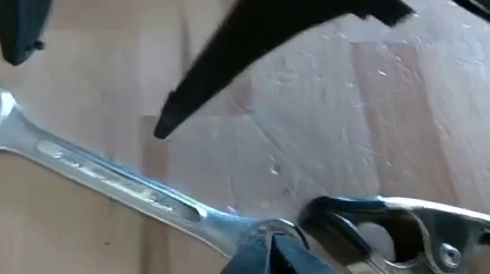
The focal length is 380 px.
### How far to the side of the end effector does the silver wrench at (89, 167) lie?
6.2 cm to the left.

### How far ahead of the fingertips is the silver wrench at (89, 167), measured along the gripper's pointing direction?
3.0 cm.

